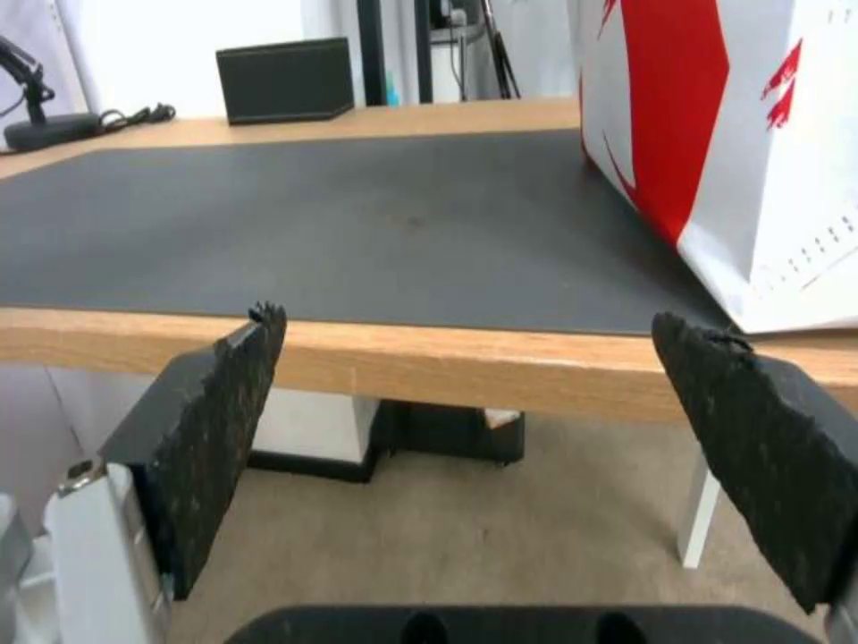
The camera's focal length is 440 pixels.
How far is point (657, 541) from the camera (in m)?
1.090
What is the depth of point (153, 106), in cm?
94.8
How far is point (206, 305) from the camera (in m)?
0.272
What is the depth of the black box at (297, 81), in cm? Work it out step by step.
True size ≈ 22.7 cm
Opposite edges: (222, 89), (350, 76)
Apparent size = √((350 − 222)² + (89 − 76)²) = 129 px
Depth = focal length × true size / apparent size = 440 × 22.7 / 129 = 77.4 cm
